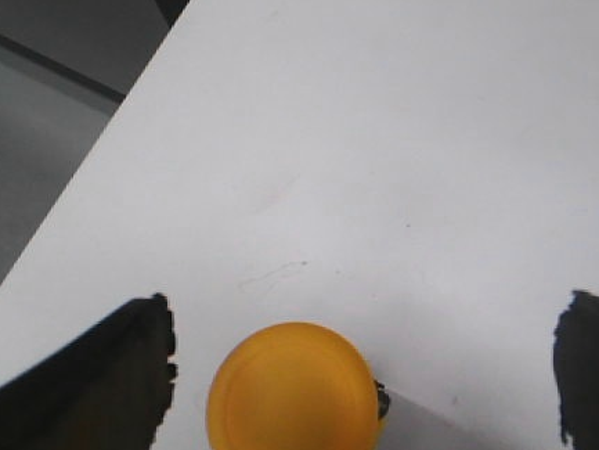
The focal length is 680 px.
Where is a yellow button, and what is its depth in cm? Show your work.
Pixel: (293, 402)
Opposite edges: (206, 413), (378, 413)
Size in pixels = 378 − 206 = 172 px
Actual size ≈ 3.8 cm
Distance from the camera = focal length × actual size ÷ size in pixels = 680 × 3.8 ÷ 172 = 15.0 cm
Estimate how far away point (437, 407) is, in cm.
22.3
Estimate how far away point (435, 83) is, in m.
0.261
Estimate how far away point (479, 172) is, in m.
0.249
